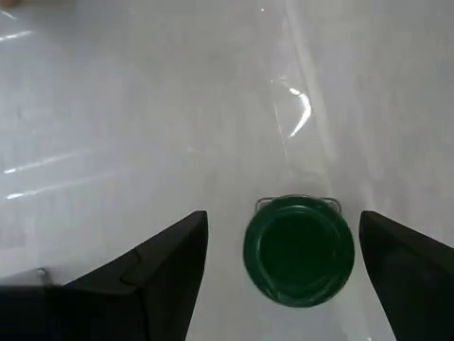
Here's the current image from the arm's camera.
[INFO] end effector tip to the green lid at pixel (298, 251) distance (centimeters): 1.3
